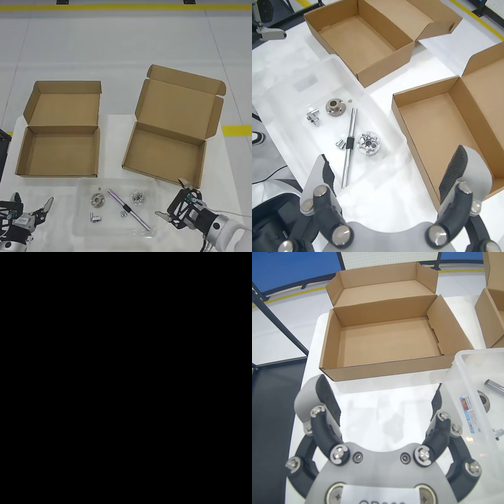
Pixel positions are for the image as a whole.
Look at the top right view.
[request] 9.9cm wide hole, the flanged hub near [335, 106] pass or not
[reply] Yes.
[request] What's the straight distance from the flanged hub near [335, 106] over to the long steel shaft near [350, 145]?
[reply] 11.9cm.
